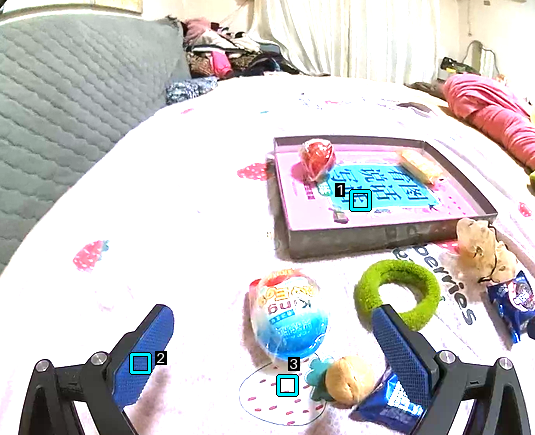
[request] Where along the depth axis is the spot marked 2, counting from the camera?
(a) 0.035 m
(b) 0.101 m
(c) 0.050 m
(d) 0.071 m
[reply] d
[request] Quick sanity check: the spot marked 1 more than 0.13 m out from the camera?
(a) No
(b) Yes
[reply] b
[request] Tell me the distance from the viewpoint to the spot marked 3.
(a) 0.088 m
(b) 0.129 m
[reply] b
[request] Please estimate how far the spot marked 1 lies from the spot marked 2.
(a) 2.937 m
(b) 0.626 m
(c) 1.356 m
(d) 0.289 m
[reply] d
